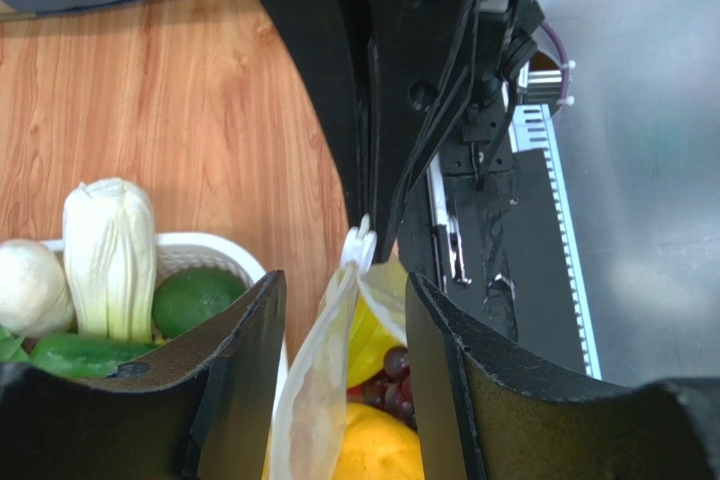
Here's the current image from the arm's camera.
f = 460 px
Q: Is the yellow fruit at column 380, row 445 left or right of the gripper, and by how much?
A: right: 1.8cm
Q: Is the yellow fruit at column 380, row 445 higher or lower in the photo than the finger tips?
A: lower
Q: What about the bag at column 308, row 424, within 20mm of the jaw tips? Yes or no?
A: no
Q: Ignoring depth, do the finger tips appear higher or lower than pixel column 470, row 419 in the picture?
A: higher
